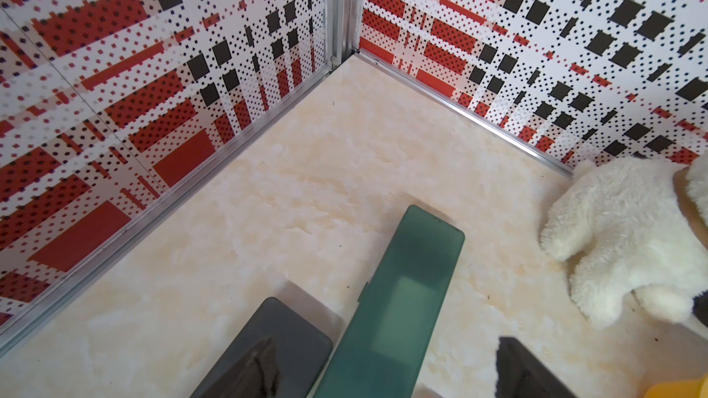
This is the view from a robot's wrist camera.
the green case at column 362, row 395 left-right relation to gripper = left
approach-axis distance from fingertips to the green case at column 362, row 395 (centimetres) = 6
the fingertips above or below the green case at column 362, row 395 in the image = above
